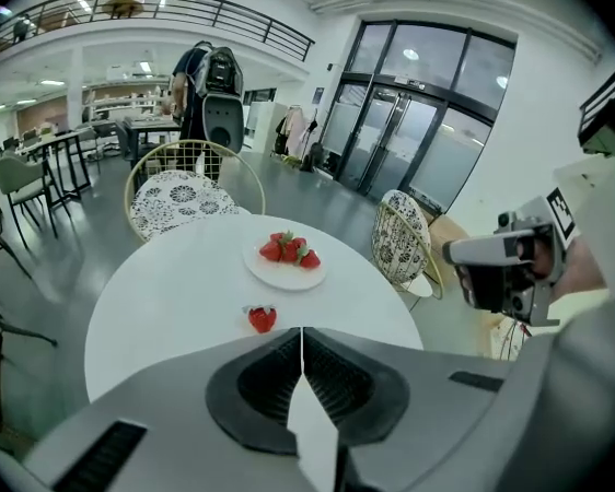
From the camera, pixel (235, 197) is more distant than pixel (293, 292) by 178 cm.
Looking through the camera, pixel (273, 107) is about 365 cm away.
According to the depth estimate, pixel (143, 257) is 19 cm from the camera.
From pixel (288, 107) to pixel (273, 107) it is 45 cm.
